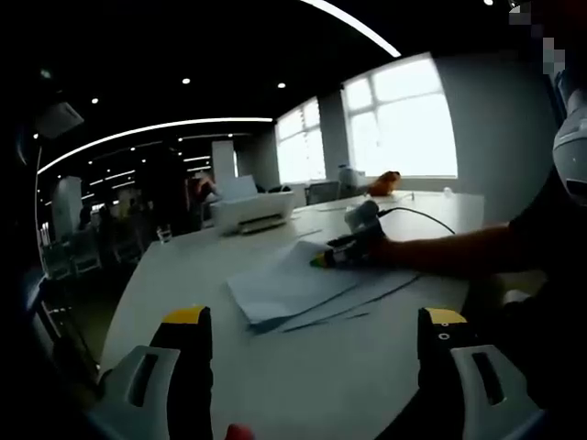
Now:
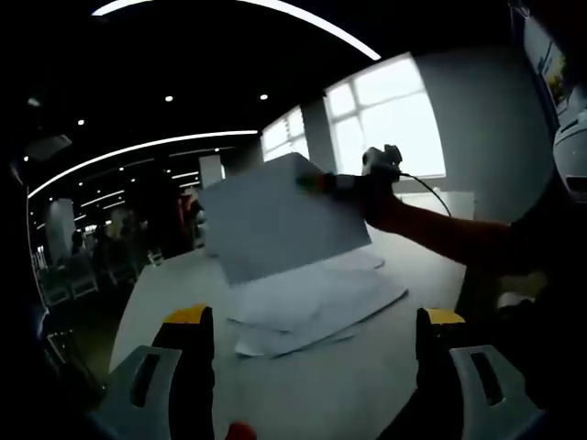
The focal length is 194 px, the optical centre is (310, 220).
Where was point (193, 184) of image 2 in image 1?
[203, 168]
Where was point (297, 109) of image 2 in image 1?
[314, 100]
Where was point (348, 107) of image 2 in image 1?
[365, 102]
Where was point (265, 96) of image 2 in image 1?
[283, 85]
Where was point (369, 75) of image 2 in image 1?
[387, 72]
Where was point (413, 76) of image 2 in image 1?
[431, 76]
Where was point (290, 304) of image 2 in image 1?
[303, 282]
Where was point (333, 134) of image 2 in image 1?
[348, 127]
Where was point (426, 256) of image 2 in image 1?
hidden
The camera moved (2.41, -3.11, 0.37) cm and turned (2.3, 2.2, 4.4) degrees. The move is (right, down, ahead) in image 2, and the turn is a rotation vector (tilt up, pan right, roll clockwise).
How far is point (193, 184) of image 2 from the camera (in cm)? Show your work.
Same point in image 1: (203, 168)
Lens distortion: too large to triangulate
Estimated depth ≈ 509.7 cm
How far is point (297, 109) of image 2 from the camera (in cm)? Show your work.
Same point in image 1: (314, 100)
Lens distortion: too large to triangulate
Estimated depth ≈ 341.5 cm
